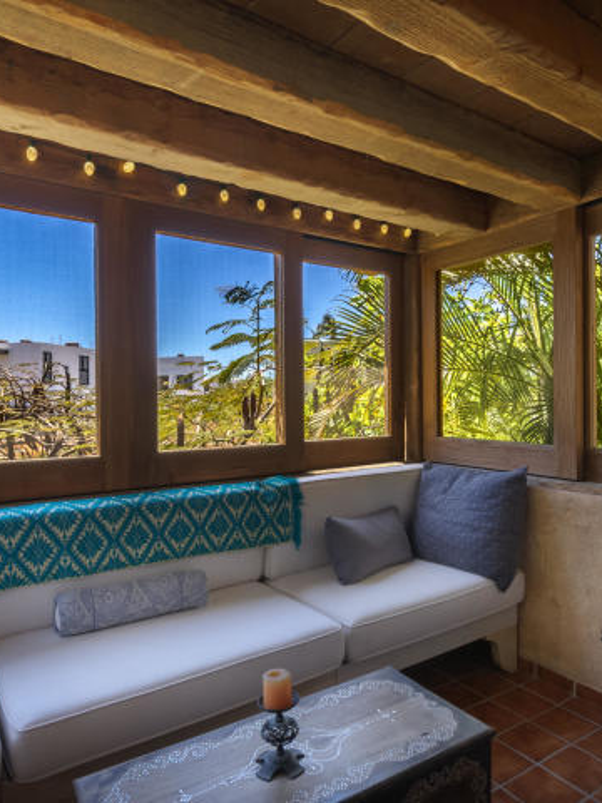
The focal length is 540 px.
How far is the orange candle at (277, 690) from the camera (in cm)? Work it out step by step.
Endpoints: (277, 668), (277, 711)
Actual span ≈ 10.8 cm
Apparent span = 711 - 668 = 43 px
Depth = focal length × actual span / apparent span = 540 × 10.8 / 43 = 135.6 cm
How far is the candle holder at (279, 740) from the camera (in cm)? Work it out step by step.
Endpoints: (279, 709), (279, 778)
Actual span ≈ 17.2 cm
Apparent span = 778 - 709 = 69 px
Depth = focal length × actual span / apparent span = 540 × 17.2 / 69 = 134.6 cm
